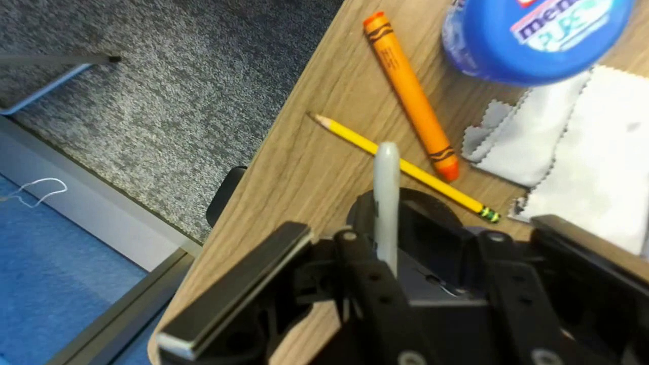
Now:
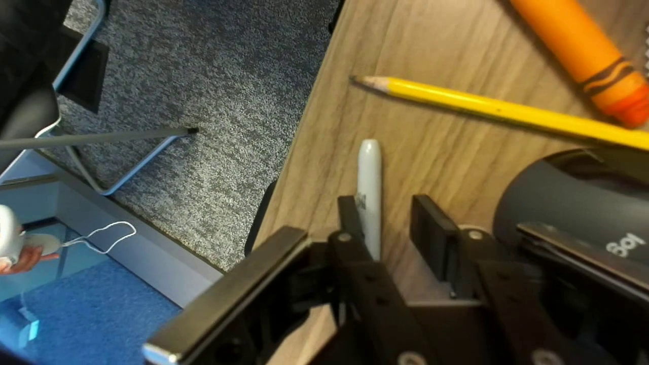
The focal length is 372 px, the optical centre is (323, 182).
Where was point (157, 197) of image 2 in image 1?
[69, 124]
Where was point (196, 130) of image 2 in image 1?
[118, 59]
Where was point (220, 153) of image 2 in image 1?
[145, 88]
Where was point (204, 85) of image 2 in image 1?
[129, 12]
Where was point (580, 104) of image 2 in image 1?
[428, 163]
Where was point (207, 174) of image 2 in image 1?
[128, 107]
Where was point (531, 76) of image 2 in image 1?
[407, 141]
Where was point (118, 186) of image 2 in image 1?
[21, 107]
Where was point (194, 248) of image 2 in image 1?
[112, 180]
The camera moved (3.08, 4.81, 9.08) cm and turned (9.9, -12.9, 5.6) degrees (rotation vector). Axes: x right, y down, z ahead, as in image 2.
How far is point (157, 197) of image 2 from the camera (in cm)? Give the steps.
Match in image 1: (69, 124)
Lens distortion: small
Corrected for the turn = (69, 124) rotated by (-9.9, 12.9, -5.6) degrees = (177, 210)
Disparity in x = 177 - 157 = 20 px
Pixels from centre = 177 - 323 = -146 px
Depth = (focal length × move right - pixels from centre × move ahead) / disparity = (372 × 3.08 - (-146) × 9.08) / 20 = (1145.76 - (-1325.68)) / 20 = 2471.44 / 20 = 123.6 cm
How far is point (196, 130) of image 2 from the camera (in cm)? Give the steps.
Match in image 1: (118, 59)
Lens distortion: small
Corrected for the turn = (118, 59) rotated by (-9.9, 12.9, -5.6) degrees = (215, 149)
Disparity in x = 215 - 196 = 19 px
Pixels from centre = 215 - 323 = -108 px
Depth = (focal length × move right - pixels from centre × move ahead) / disparity = (372 × 3.08 - (-108) × 9.08) / 19 = (1145.76 - (-980.64)) / 19 = 2126.4 / 19 = 111.9 cm
